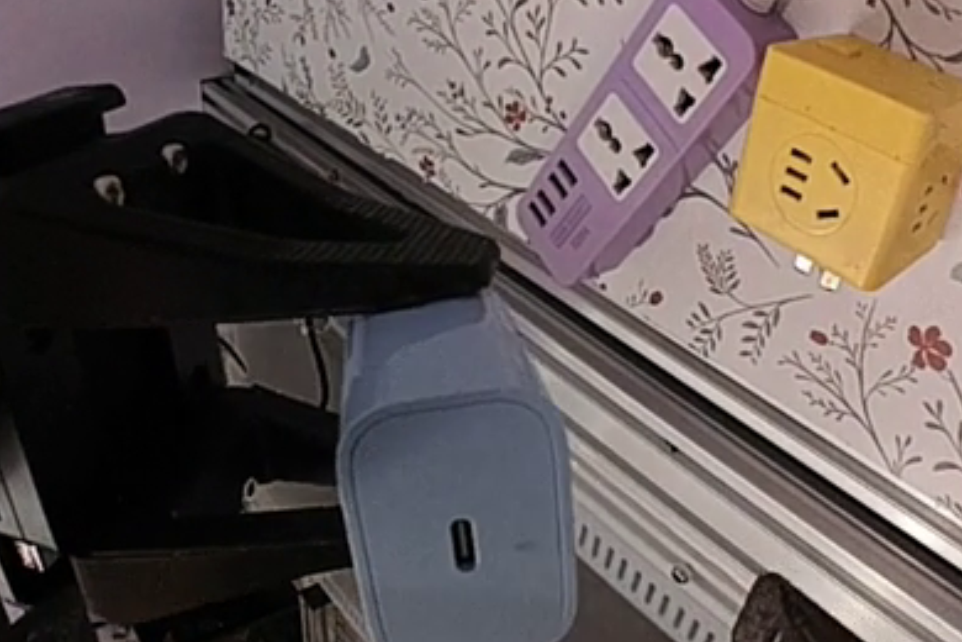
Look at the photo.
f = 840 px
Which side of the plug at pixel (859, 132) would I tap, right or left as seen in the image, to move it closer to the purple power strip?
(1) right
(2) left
1
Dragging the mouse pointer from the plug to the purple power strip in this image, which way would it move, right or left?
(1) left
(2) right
1
